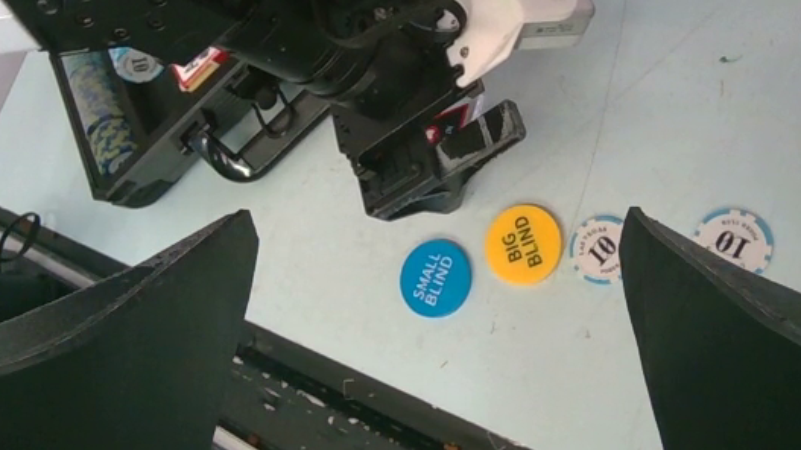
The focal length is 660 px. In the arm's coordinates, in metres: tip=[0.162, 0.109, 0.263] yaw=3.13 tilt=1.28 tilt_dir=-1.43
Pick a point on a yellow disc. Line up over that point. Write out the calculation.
Yellow disc: at (523, 236)
Spot straight below the gripper: (646, 322)
Offset right in the image ~ -0.069 m
Offset up in the image ~ 0.055 m
Image right, in the arm's axes = (cos(yaw), sin(yaw)) = (cos(3.13), sin(3.13)) = (-1.000, 0.012)
Image up, in the arm's axes = (-sin(yaw), cos(yaw)) = (-0.012, -1.000)
Move = offset right * image right + offset up * image up = -0.069 * (-1.000, 0.012) + 0.055 * (-0.012, -1.000) = (0.068, -0.056) m
Goal = tip + move = (0.162, 0.109) + (0.068, -0.056) = (0.230, 0.053) m
Length of the move = sqrt(0.068**2 + (-0.056)**2) = 0.088 m
Already lined up (within 0.02 m)? 0.088 >= 0.02, so no
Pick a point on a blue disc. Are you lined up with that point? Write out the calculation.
Blue disc: at (438, 266)
Spot straight below the gripper: (646, 322)
Offset right in the image ~ -0.128 m
Offset up in the image ~ 0.042 m
Image right, in the arm's axes = (cos(yaw), sin(yaw)) = (cos(3.13), sin(3.13)) = (-1.000, 0.012)
Image up, in the arm's axes = (-sin(yaw), cos(yaw)) = (-0.012, -1.000)
Move = offset right * image right + offset up * image up = -0.128 * (-1.000, 0.012) + 0.042 * (-0.012, -1.000) = (0.127, -0.044) m
Goal = tip + move = (0.162, 0.109) + (0.127, -0.044) = (0.289, 0.065) m
Length of the move = sqrt(0.127**2 + (-0.044)**2) = 0.134 m
Lined up (within 0.02 m)? 0.134 >= 0.02, so no
